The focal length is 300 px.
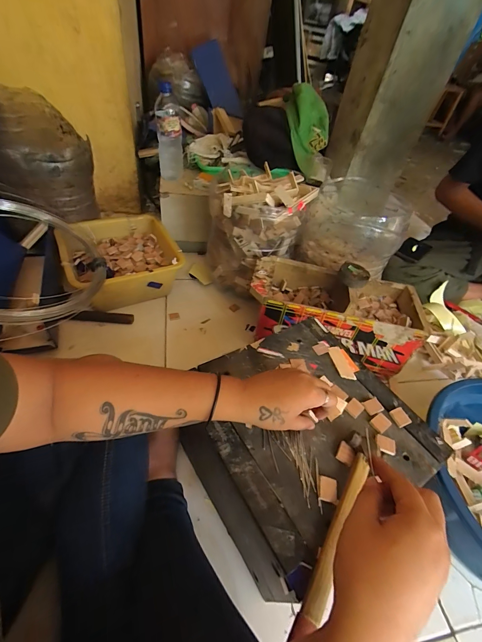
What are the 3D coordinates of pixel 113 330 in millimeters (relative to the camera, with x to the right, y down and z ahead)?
(-317, 24, 738)

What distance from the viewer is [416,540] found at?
0.621 ft

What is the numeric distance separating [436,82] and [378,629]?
134.5 centimetres

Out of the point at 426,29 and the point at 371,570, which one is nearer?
the point at 371,570

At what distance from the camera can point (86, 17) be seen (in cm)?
70.5

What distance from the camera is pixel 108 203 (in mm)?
1076

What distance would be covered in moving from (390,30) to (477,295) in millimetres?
875

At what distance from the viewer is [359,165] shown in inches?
43.41

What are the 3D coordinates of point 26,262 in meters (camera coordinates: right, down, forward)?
(-0.569, -0.155, 0.790)

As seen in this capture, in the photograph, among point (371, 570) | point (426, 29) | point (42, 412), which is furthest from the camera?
point (426, 29)

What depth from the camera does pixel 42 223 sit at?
0.72 m

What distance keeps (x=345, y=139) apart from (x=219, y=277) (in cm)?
76.4

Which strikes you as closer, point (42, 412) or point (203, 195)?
point (42, 412)

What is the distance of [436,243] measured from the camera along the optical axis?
98.2cm

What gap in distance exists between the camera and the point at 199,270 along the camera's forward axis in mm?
901

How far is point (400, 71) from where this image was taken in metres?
0.92

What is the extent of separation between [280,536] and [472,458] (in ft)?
1.54

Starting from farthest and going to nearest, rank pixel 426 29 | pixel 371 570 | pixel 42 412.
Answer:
1. pixel 426 29
2. pixel 42 412
3. pixel 371 570

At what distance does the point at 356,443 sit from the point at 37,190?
2.835ft

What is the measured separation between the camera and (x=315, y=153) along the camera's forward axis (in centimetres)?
96.2

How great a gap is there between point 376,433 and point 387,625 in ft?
0.83

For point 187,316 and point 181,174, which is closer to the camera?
point 187,316

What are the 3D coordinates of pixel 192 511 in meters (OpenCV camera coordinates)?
(-0.081, 0.314, 0.490)
